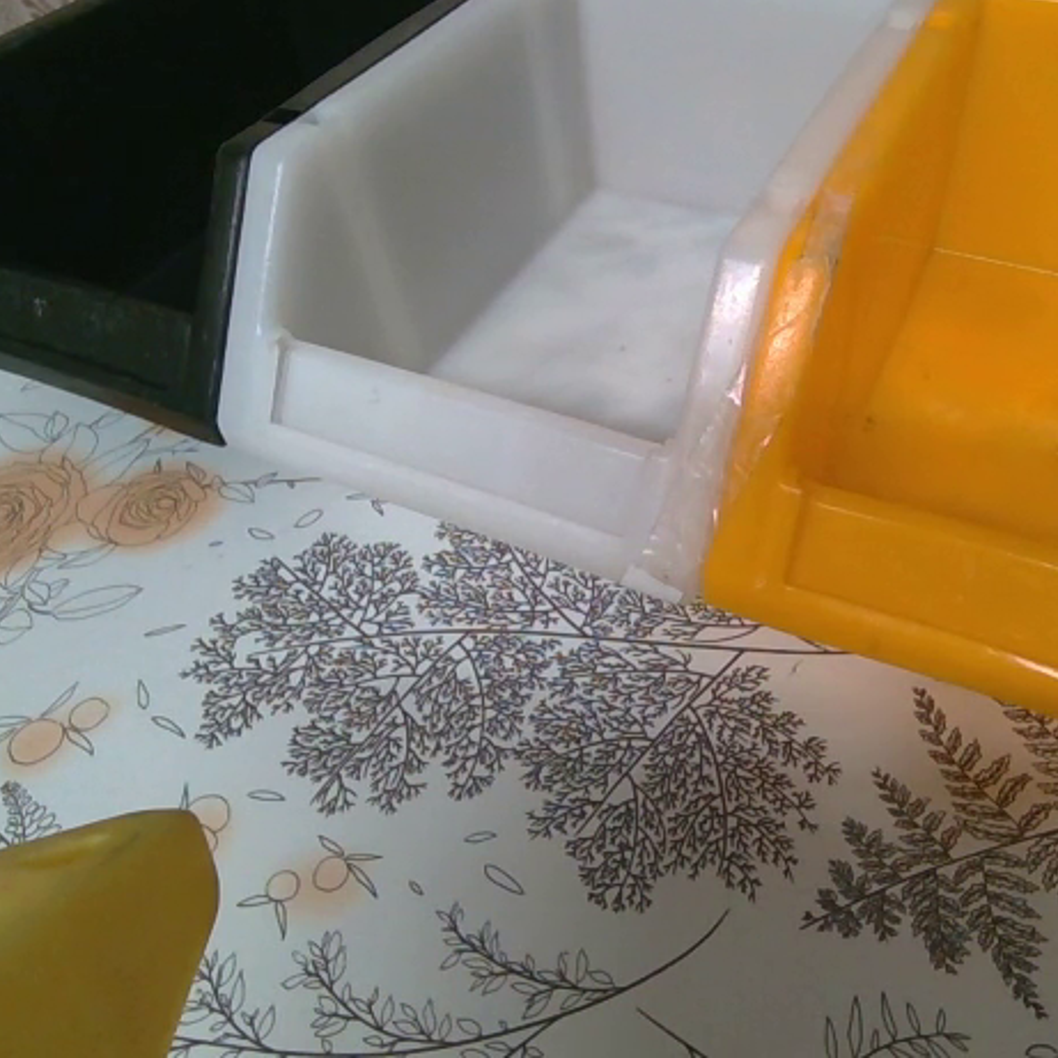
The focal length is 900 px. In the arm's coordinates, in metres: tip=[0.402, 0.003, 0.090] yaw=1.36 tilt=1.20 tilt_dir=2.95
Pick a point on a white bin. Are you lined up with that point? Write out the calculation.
White bin: at (510, 249)
Spot straight below the gripper: (684, 1031)
Error right in the picture ≈ -0.046 m
Error up in the picture ≈ 0.219 m
Picture right, in the arm's axes = (cos(yaw), sin(yaw)) = (cos(1.36), sin(1.36)) = (0.209, 0.978)
Picture up, in the arm's axes = (-sin(yaw), cos(yaw)) = (-0.978, 0.209)
Move = error right × picture right + error up × picture up = -0.046 × (0.209, 0.978) + 0.219 × (-0.978, 0.209) = (-0.224, 0.001) m
New position = tip + move = (0.402, 0.003) + (-0.224, 0.001) = (0.178, 0.004) m
Length of the move = √((-0.224)² + 0.001²) = 0.224 m
Lined up (within 0.02 m)? 0.224 ≥ 0.02, so no
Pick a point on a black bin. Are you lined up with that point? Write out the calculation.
Black bin: at (81, 150)
Spot straight below the gripper: (684, 1031)
Error right in the picture ≈ -0.173 m
Error up in the picture ≈ 0.228 m
Picture right, in the arm's axes = (cos(yaw), sin(yaw)) = (cos(1.36), sin(1.36)) = (0.209, 0.978)
Picture up, in the arm's axes = (-sin(yaw), cos(yaw)) = (-0.978, 0.209)
Move = error right × picture right + error up × picture up = -0.173 × (0.209, 0.978) + 0.228 × (-0.978, 0.209) = (-0.259, -0.122) m
New position = tip + move = (0.402, 0.003) + (-0.259, -0.122) = (0.143, -0.119) m
Length of the move = √((-0.259)² + (-0.122)²) = 0.286 m
Lined up (within 0.02 m)? 0.286 ≥ 0.02, so no
